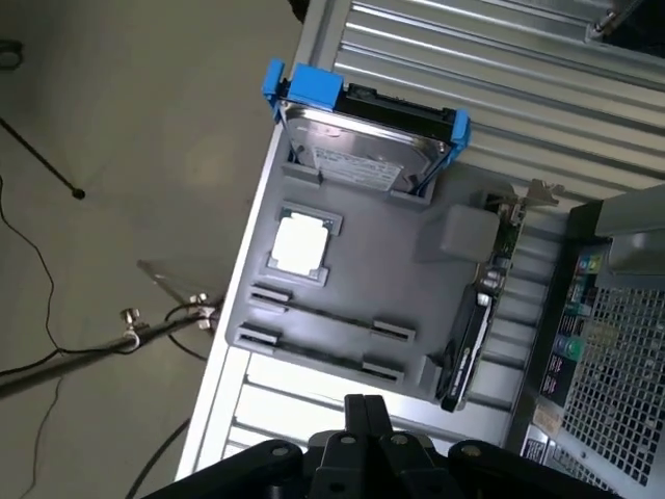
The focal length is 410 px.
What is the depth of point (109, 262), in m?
1.243
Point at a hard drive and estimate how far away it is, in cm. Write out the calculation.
Location: (368, 139)
Endpoints: (274, 109), (451, 161)
Size in the image = √((451 − 274)² + (161 − 109)²) = 184 px
Real size ≈ 10.9 cm
Depth = focal length × real size / size in the image = 410 × 10.9 / 184 = 24.3 cm
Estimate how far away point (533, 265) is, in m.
0.369
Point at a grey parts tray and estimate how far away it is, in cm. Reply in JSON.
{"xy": [364, 316], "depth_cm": 36.4}
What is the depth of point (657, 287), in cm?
25.4
